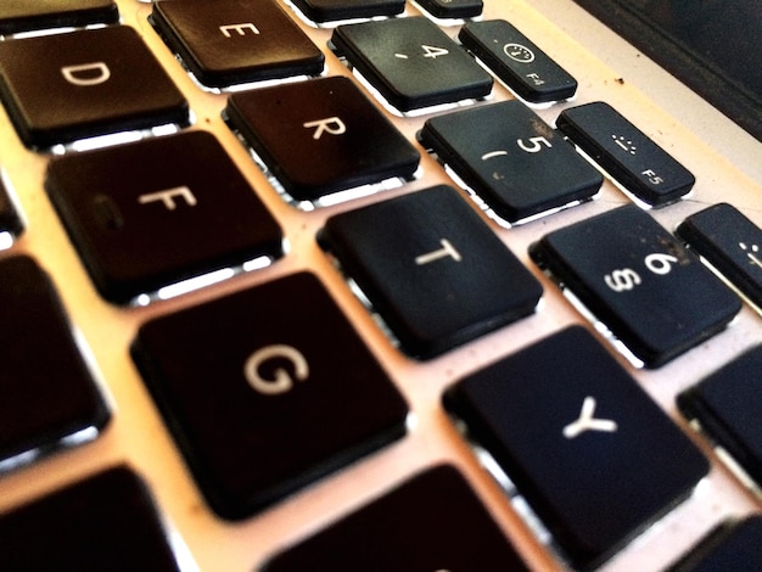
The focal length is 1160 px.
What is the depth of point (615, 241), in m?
0.092
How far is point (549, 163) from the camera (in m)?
0.097
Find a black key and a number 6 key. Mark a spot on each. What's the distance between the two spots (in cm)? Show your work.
Black key: pixel (267, 392), depth ≈ 7.3 cm
Number 6 key: pixel (637, 282), depth ≈ 8.9 cm
Gap in the image plane ≈ 2.8 cm
Depth gap = 8.9 − 7.3 = 1.6 cm
Straight-line distance = √(gap in the image plane² + depth gap²) = √(2.8² + 1.6²) = 3.2 cm
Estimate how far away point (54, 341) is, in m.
0.072
